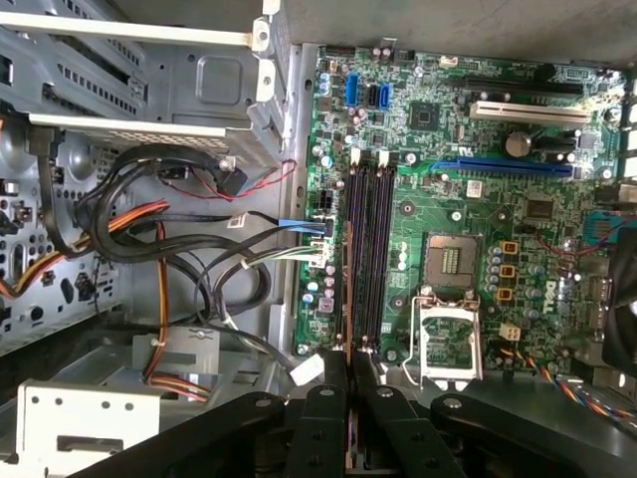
Input: gripper aperture needed for the square metal processor socket at pixel 450,259, in millimetres? Return JSON.
Output: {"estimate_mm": 40}
